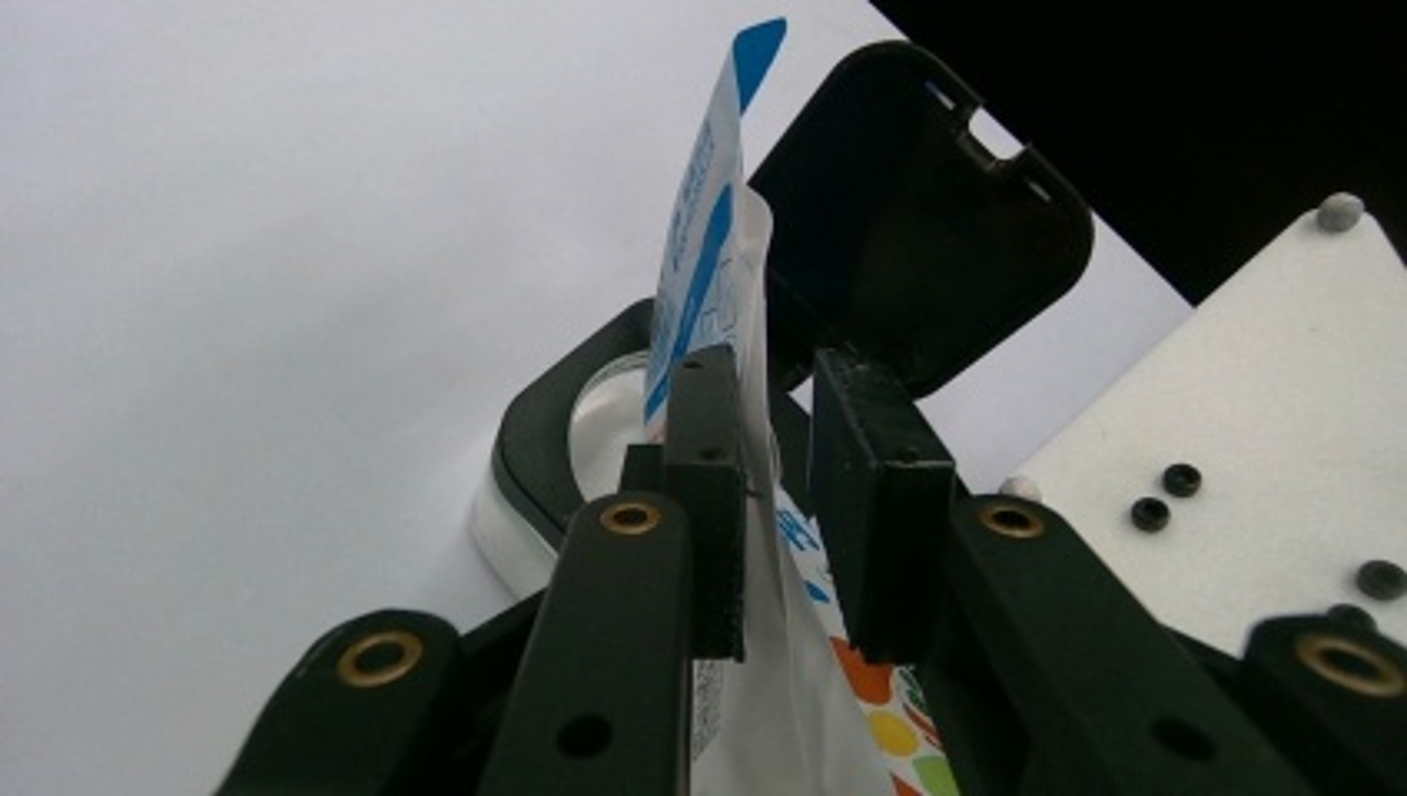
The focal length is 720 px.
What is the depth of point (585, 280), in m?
0.289
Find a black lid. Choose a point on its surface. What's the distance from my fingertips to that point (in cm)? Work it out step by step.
Where the fingertips would meet: pixel (767, 411), depth ~ 11.2 cm
Black lid: pixel (930, 233), depth ~ 16.9 cm
Forward = object depth - fingertip depth = 16.9 - 11.2 = 5.7 cm
Right of the fingertips ~ 4.3 cm
Down from the fingertips ~ -4.1 cm
Distance = sqrt(forward**2 + right**2 + down**2) = sqrt(5.7**2 + 4.3**2 + (-4.1)**2) = 8.2 cm
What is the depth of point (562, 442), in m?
0.169
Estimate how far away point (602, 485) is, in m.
0.171
